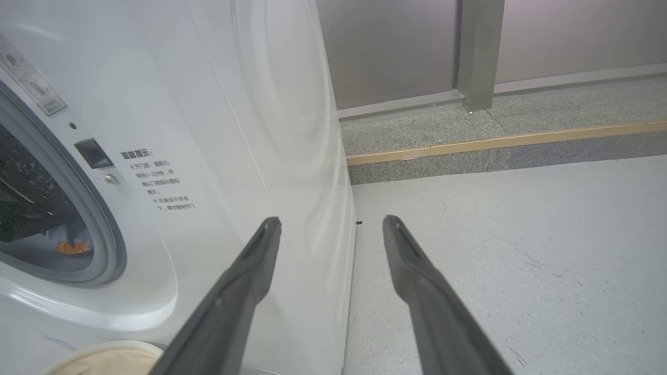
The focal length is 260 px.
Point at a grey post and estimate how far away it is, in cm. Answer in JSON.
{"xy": [478, 76], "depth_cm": 88.9}
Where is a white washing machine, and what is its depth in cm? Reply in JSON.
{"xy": [168, 105], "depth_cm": 14.0}
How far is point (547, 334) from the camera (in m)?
0.44
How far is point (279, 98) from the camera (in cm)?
27.3
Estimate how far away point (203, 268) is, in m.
0.22
